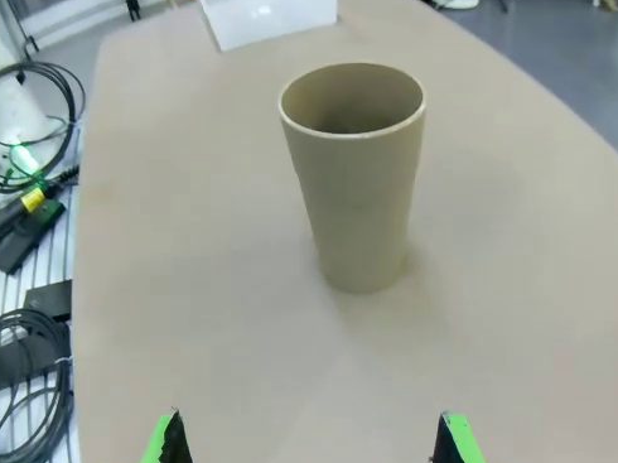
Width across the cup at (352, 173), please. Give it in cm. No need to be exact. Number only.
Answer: 8
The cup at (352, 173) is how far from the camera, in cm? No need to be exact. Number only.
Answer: 25
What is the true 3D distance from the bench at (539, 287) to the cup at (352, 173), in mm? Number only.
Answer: 196
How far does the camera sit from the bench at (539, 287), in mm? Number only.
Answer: 342
